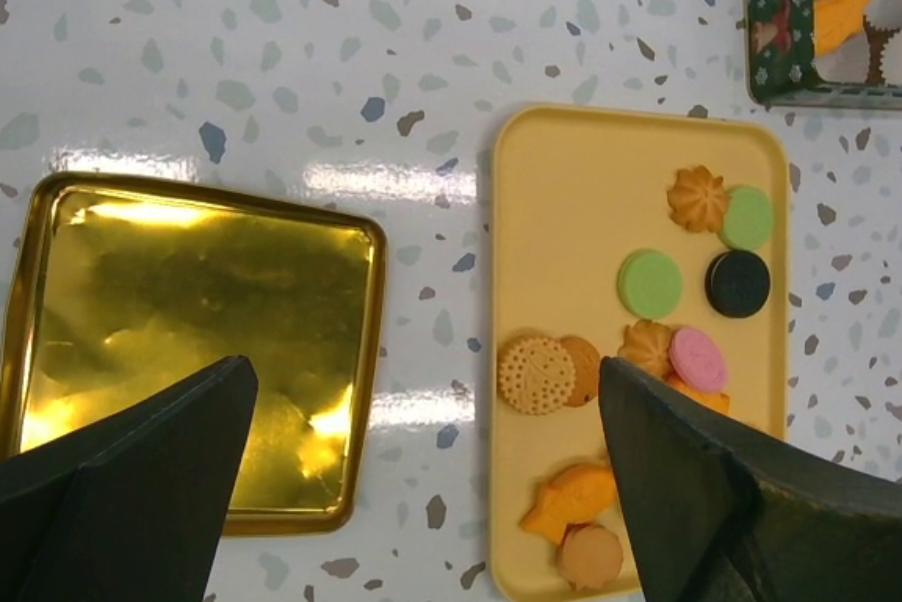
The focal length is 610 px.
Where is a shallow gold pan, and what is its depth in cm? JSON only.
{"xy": [182, 325], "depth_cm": 31.7}
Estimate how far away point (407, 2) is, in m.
0.35
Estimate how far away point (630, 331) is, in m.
0.39
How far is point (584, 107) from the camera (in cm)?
37.4
